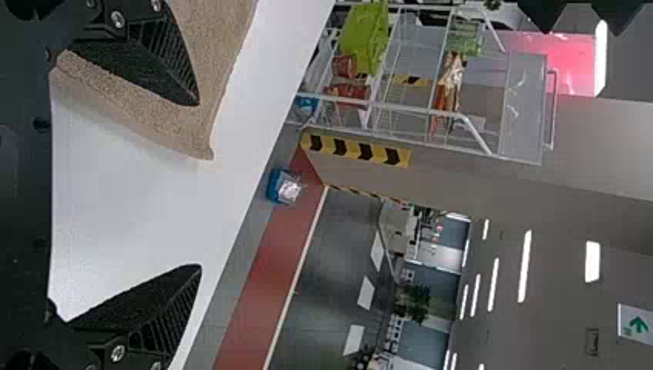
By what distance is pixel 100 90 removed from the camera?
0.234 meters

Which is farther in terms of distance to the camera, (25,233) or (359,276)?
(359,276)

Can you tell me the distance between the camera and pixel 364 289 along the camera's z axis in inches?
261.40

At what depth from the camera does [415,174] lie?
2.366 metres

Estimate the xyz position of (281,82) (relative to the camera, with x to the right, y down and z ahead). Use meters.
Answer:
(-0.071, -0.141, 0.467)

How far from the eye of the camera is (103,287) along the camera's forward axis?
26.8 centimetres

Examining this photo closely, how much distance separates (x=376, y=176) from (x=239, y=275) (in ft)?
4.048

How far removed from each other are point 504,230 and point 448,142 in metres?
6.346

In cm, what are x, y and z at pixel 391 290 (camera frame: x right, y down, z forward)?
(188.5, 334.2, 1042.9)

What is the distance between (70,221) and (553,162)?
7.698 ft

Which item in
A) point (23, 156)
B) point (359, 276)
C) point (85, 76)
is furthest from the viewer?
point (359, 276)

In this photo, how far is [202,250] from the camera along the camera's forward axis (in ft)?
1.250

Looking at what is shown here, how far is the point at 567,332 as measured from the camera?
3757 millimetres

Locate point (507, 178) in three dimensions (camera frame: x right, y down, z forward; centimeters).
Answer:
(108.2, -3.4, 204.7)

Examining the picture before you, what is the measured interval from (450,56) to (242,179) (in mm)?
1562

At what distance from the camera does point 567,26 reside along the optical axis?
4.661 meters

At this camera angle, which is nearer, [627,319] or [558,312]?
[627,319]

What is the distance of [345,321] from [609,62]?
204.10 inches

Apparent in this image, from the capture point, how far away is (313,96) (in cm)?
162.2

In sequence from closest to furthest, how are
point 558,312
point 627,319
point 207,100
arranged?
point 207,100
point 627,319
point 558,312

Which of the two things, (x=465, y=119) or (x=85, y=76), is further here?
(x=465, y=119)

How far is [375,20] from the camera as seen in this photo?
1768 mm

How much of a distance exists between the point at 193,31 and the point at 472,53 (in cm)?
180.2
